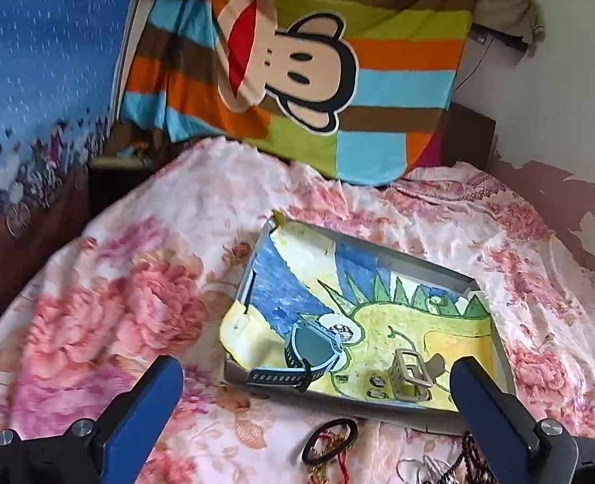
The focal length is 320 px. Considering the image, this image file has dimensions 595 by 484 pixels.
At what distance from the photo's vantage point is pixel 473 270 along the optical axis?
0.670 m

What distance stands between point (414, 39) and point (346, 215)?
4.209 feet

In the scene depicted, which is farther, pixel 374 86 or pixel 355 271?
pixel 374 86

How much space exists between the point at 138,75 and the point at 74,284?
113.3 centimetres

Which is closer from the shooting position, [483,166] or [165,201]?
[165,201]

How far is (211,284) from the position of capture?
375 mm

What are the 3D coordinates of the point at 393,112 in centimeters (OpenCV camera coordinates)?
(42.1, -59.1, 133.7)

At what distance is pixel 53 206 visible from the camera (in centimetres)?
78.5

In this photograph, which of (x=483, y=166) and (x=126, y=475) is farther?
(x=483, y=166)

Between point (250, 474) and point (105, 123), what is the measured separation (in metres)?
1.244

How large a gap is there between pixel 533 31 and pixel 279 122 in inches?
66.04

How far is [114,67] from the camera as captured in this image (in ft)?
2.993

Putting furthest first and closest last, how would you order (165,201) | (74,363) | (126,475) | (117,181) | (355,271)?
(117,181) > (165,201) > (355,271) > (74,363) > (126,475)

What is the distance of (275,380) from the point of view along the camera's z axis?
0.247 metres

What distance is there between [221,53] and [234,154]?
0.715 metres

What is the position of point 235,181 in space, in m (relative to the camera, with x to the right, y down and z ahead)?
(-0.116, -0.113, 0.592)

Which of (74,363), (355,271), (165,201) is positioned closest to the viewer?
(74,363)

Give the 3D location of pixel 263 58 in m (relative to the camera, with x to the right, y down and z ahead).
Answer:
(-0.161, -0.820, 1.274)

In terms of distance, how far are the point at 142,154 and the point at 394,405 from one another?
1176 mm

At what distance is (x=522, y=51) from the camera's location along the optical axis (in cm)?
142.9

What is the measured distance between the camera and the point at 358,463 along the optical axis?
230mm

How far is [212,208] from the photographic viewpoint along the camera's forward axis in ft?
1.628

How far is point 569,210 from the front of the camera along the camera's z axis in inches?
42.36
